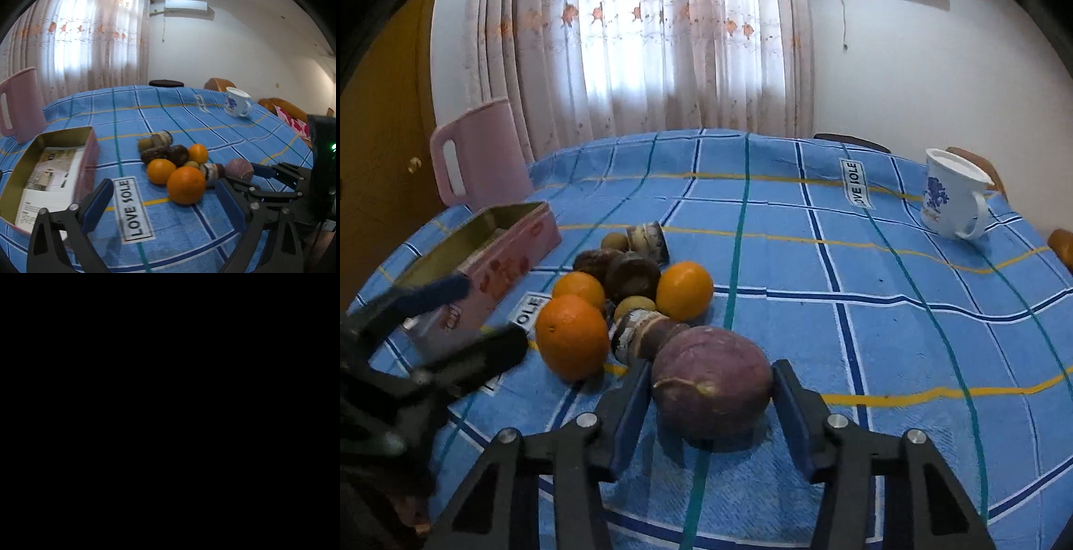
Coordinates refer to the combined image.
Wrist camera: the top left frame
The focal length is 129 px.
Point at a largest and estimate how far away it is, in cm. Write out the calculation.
Position in the image: (186, 184)
Endpoints: (166, 191), (205, 180)
Size in pixels = √((205 - 166)² + (191 - 180)²) = 41 px
Real size ≈ 4.5 cm
Distance = focal length × real size / size in pixels = 129 × 4.5 / 41 = 14.2 cm
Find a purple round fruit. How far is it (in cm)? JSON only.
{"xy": [239, 169], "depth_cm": 14.3}
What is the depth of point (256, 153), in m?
0.238
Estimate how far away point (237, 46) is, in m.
1.625
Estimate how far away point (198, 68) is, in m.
2.088
